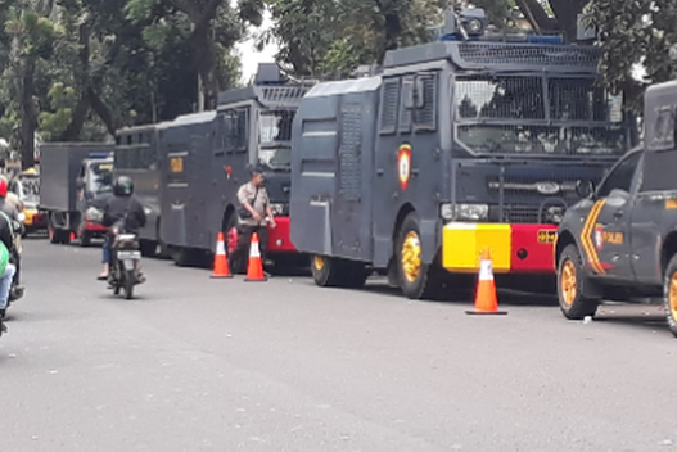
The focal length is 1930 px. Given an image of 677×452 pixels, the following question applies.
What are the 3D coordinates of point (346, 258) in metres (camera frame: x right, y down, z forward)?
(0.11, 0.47, 27.70)

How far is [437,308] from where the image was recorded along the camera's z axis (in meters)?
22.7

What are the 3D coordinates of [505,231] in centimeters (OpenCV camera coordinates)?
(199, 7, 2297)

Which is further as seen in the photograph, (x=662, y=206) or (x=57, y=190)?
(x=57, y=190)

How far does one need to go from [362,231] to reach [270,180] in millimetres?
6439

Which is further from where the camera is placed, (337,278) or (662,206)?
(337,278)

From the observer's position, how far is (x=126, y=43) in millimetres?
55487

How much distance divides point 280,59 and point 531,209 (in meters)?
22.0

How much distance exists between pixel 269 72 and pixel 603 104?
11106 mm

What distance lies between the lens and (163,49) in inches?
2189

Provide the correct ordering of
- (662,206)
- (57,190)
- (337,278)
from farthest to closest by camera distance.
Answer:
(57,190)
(337,278)
(662,206)

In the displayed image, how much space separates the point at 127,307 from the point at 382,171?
13.8 ft

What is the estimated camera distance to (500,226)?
23.0 meters

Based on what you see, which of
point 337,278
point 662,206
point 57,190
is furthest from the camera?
point 57,190

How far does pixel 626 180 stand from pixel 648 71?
179 inches

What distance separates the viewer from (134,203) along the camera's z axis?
25817 millimetres

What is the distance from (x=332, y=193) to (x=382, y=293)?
6.99ft

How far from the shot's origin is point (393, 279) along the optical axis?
25821 millimetres

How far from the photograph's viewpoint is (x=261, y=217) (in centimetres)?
3154

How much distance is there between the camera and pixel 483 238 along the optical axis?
22953 mm

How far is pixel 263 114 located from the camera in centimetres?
3324

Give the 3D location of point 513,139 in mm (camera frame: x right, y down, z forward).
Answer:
(2119, -1051, 23325)
